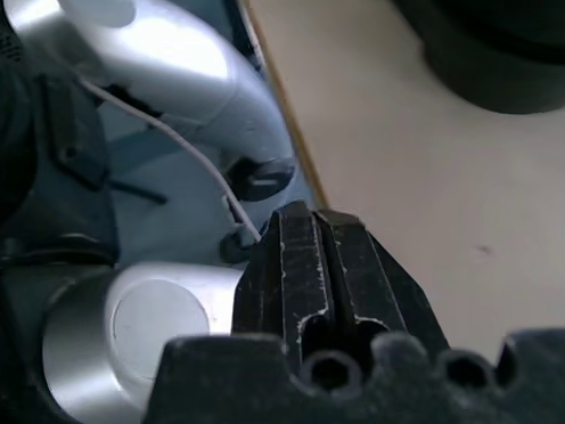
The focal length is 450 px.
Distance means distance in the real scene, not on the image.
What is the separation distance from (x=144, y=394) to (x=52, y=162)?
4.92 inches

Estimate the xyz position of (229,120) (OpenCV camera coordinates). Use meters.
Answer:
(-0.049, -0.087, 0.426)

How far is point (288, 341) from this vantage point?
0.063m

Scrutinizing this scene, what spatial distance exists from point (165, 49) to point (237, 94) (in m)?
0.084

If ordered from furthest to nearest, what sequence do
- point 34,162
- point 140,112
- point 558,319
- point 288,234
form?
point 140,112 → point 34,162 → point 558,319 → point 288,234

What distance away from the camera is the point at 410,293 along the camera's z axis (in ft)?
0.234

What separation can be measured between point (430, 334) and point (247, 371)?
0.027m

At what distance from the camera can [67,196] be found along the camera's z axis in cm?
23.2

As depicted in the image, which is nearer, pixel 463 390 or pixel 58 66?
pixel 463 390

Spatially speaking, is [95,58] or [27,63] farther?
[95,58]

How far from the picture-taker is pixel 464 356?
0.060 m

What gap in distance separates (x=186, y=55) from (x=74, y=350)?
0.783ft

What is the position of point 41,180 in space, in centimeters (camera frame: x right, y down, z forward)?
(-11.4, -1.5, 21.3)

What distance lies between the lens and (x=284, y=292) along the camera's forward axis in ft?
0.225

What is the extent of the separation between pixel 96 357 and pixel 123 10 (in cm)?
24.0

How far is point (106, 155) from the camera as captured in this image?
0.258 m

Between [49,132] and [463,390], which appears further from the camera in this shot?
[49,132]

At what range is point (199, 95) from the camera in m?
0.381

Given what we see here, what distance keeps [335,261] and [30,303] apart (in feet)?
0.697

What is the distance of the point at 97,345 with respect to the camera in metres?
0.223

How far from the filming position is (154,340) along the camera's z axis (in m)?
0.241

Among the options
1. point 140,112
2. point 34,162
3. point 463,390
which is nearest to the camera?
point 463,390

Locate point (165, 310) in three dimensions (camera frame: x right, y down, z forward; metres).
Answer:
(-0.064, 0.054, 0.250)
